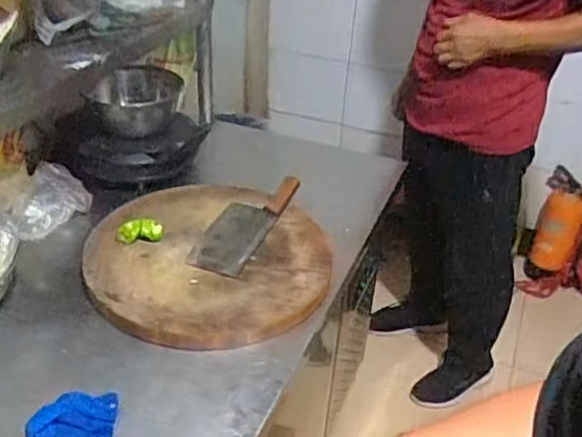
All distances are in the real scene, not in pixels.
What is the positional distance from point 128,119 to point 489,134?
0.806 m

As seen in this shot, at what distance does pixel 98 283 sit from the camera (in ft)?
3.456

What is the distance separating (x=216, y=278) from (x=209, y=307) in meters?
0.076

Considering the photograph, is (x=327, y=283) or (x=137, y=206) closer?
(x=327, y=283)

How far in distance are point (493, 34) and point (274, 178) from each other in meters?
0.566

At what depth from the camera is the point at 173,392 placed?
0.901 meters

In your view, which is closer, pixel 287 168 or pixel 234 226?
pixel 234 226

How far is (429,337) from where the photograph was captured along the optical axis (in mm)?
2063

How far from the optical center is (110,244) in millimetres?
1134

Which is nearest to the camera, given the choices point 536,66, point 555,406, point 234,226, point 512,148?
point 555,406

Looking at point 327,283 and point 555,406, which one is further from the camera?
point 327,283

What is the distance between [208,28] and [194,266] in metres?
0.864

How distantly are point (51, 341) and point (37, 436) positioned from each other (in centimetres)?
22.9

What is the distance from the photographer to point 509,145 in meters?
1.513

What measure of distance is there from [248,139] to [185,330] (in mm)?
690

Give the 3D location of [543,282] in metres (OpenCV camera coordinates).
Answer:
(0.892, 0.226, 2.340)

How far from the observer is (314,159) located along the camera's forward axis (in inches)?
60.14

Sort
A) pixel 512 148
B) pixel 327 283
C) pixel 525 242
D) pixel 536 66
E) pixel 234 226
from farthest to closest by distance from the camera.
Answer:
pixel 525 242, pixel 512 148, pixel 536 66, pixel 234 226, pixel 327 283

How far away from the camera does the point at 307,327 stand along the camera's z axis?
1.005 m

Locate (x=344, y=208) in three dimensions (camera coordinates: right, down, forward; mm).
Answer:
(118, -22, 1449)

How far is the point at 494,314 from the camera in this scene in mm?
2106

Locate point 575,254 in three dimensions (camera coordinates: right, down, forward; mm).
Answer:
(987, 127, 2311)

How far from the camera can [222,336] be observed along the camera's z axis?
96.6 centimetres
